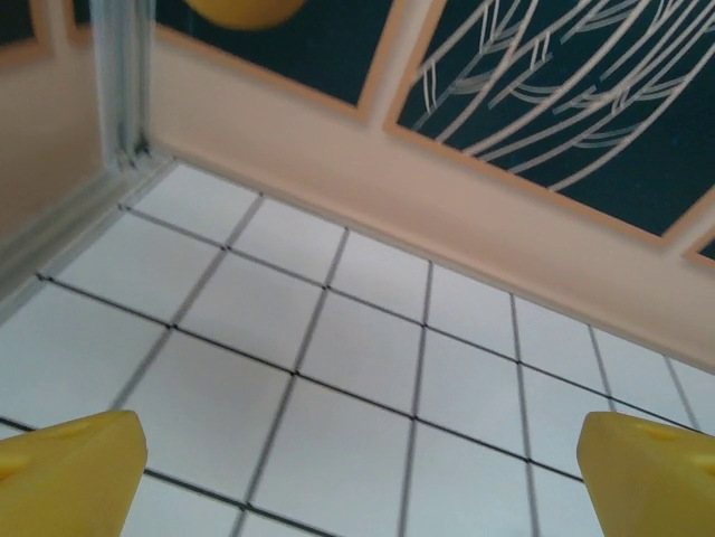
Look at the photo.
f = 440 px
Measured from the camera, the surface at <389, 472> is 308 millimeters away.
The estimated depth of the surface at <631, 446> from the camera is 77 millimeters.
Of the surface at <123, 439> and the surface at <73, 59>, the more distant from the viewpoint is the surface at <73, 59>.
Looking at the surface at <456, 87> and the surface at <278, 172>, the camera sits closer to the surface at <456, 87>.
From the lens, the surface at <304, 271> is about 421 millimeters away.
